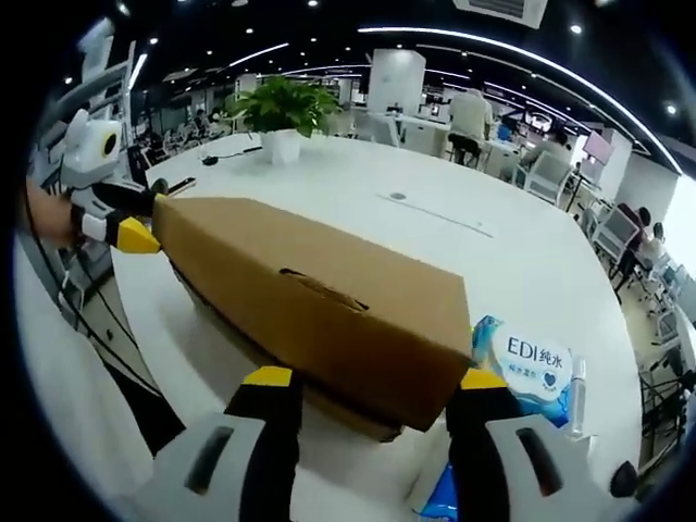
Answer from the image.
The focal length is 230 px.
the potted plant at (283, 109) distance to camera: 54.5 centimetres.
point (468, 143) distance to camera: 213.3 centimetres.
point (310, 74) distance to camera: 469.1 centimetres.
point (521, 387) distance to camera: 14.7 centimetres.
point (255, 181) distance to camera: 58.1 centimetres.
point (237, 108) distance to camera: 53.3 centimetres.
